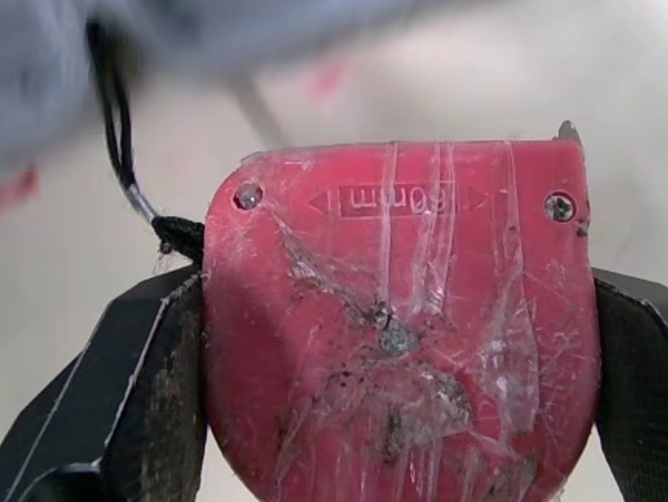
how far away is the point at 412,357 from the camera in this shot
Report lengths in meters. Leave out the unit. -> 0.081
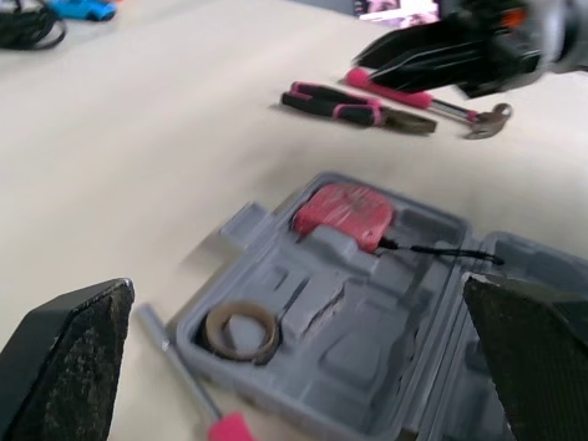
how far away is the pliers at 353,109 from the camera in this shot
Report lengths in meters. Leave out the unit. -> 0.473
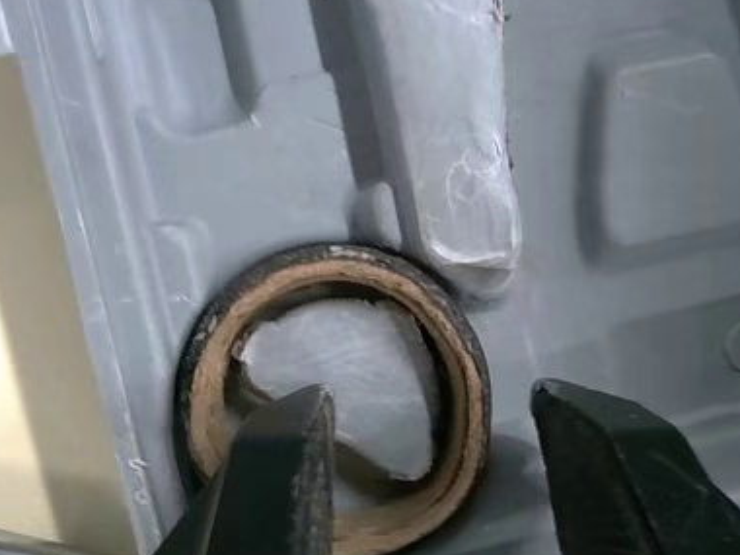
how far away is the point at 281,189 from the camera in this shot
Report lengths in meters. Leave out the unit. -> 0.101
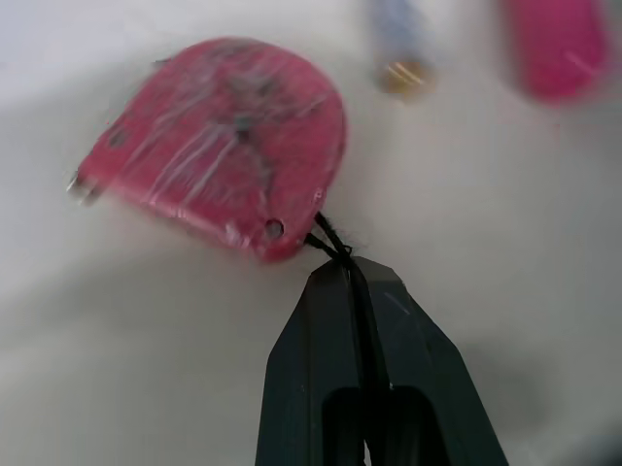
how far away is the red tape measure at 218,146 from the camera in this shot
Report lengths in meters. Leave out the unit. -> 0.085
